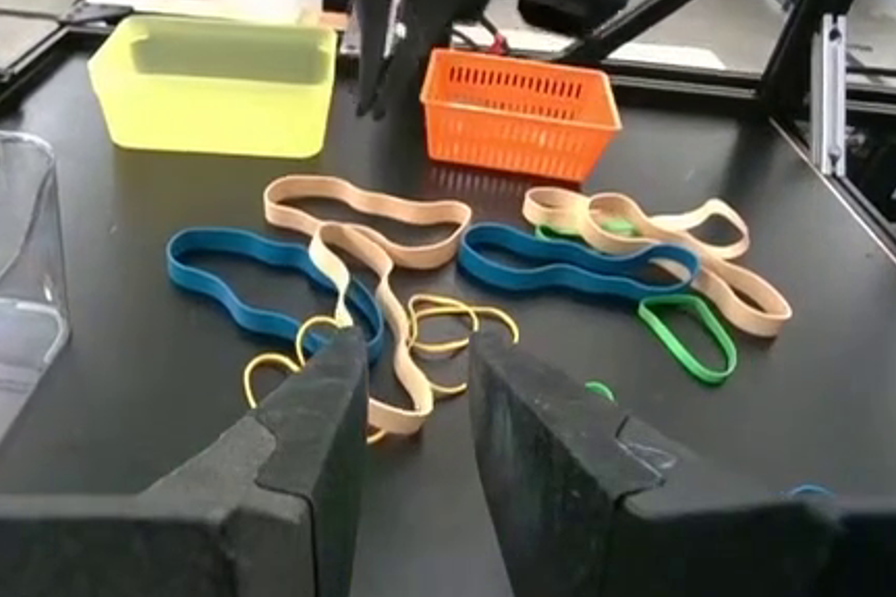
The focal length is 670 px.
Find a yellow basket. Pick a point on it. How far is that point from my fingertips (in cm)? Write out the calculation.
Where the fingertips would meet: at (420, 358), depth ≈ 11.0 cm
Yellow basket: at (212, 88), depth ≈ 50.5 cm
Forward = object depth − fingertip depth = 50.5 − 11.0 = 39.5 cm
Right of the fingertips ≈ -12.0 cm
Down from the fingertips ≈ -13.4 cm
Distance = √(forward² + right² + down²) = √(39.5² + (-12.0)² + (-13.4)²) = 43.4 cm
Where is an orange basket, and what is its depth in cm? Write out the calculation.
Position in the image: (521, 123)
Opposite edges: (422, 101), (617, 130)
Size in the image = √((617 − 422)² + (130 − 101)²) = 197 px
True size ≈ 14.7 cm
Depth = focal length × true size ÷ size in the image = 670 × 14.7 ÷ 197 = 50.0 cm
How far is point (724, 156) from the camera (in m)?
0.60
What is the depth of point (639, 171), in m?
0.57
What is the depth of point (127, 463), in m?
0.31
